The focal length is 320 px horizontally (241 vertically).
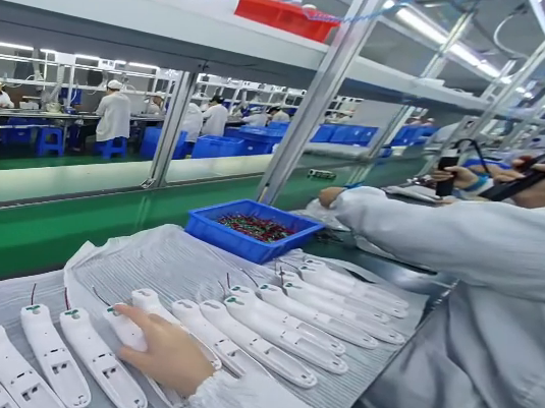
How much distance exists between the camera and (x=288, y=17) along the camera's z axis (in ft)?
2.32

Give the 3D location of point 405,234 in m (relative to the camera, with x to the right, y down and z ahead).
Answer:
(0.197, 0.072, 0.780)

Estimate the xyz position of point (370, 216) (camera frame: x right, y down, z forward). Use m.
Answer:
(0.161, 0.035, 0.829)

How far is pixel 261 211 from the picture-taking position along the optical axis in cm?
88.0

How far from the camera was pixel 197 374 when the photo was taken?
0.31 metres

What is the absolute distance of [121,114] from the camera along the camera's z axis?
4.15 meters

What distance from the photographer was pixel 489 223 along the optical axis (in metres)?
0.72

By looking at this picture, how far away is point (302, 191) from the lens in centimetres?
193.6

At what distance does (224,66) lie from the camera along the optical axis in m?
0.95

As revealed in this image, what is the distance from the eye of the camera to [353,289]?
2.248 feet

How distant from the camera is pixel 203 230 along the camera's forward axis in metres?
0.68

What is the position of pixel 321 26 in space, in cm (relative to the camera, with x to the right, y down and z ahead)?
(7.4, -44.0, 78.4)
